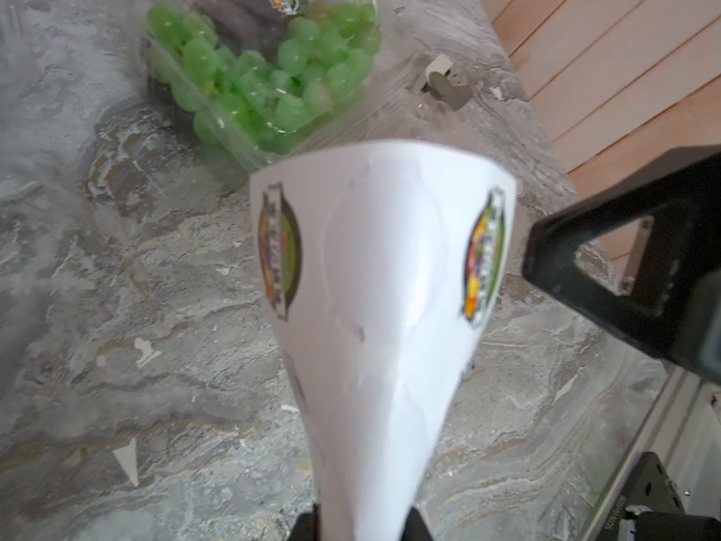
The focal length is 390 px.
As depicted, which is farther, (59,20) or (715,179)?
(59,20)

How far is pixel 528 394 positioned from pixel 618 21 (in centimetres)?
44.5

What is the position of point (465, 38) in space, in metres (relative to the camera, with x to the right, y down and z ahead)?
(0.122, -0.251, 0.479)

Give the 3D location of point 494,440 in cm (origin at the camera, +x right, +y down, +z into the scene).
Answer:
(10.2, 12.3, 29.0)

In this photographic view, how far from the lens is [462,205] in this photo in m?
0.068

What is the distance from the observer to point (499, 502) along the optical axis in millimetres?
272

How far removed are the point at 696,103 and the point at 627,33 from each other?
111 millimetres

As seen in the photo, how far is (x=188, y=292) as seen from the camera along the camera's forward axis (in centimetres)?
21.6

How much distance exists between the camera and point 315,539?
0.079m

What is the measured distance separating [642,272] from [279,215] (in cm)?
13.0

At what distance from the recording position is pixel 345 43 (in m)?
0.258

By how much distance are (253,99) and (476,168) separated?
184mm

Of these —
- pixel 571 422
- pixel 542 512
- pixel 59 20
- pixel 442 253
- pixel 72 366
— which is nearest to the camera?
pixel 442 253

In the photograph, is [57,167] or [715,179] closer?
[715,179]

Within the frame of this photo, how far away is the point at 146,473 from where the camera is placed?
176 millimetres

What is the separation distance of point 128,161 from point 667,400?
568 millimetres

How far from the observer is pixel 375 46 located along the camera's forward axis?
273 millimetres

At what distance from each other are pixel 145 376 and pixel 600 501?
37.3 cm

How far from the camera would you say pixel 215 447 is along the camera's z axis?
0.195 meters

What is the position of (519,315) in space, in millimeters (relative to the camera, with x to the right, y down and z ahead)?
(145, 40, 356)

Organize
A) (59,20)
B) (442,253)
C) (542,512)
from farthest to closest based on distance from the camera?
(542,512), (59,20), (442,253)

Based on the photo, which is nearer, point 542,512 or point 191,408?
point 191,408

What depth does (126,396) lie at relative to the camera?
184mm
